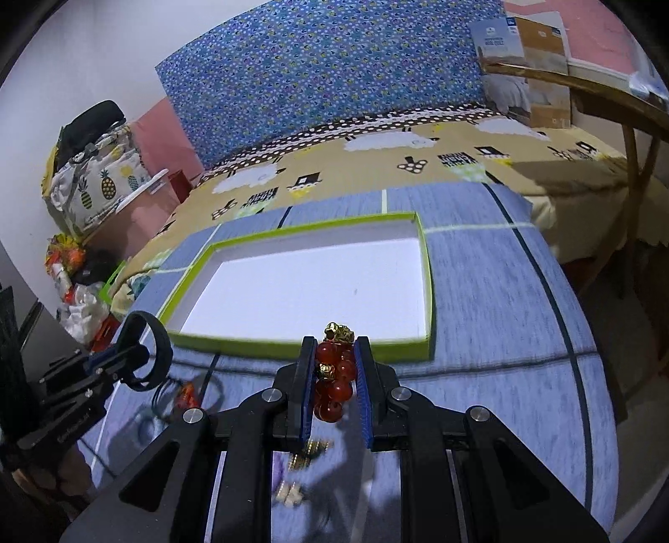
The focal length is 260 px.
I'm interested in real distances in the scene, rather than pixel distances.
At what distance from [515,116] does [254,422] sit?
4.339 ft

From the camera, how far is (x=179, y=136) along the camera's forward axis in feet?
3.934

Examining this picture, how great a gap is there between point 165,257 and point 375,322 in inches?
24.61

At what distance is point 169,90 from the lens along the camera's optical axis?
996 millimetres

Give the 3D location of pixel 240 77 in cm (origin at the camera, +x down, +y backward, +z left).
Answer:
(-102.2, -100.5, 48.8)

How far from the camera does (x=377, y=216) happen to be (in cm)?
26.9

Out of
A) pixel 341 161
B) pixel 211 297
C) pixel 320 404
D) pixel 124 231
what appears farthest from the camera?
pixel 124 231

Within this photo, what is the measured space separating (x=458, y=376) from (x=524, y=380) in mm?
51

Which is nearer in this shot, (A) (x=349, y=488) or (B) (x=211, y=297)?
(A) (x=349, y=488)

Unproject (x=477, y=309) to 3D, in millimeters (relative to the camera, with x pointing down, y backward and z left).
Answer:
(30, -186, -117)

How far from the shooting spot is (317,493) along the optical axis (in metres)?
0.118

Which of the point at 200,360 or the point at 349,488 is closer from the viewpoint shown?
the point at 349,488

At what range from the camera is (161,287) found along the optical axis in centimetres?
36.3

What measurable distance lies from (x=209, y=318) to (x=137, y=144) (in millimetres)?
1236

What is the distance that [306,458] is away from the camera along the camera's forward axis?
13.8 cm

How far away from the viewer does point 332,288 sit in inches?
9.89

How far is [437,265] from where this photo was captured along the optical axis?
234 millimetres

